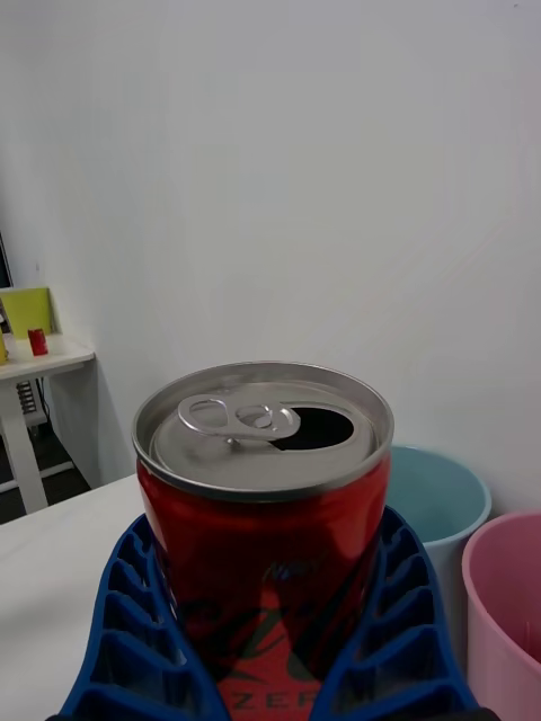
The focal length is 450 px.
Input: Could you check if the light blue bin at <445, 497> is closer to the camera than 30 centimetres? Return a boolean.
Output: false
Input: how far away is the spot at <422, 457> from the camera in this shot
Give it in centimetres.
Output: 44.5 centimetres
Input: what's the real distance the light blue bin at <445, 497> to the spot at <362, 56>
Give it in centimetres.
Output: 42.9 centimetres
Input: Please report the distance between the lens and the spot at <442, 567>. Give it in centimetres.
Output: 32.2 centimetres
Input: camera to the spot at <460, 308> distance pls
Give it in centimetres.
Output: 39.2 centimetres
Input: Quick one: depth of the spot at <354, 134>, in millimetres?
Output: 442 millimetres
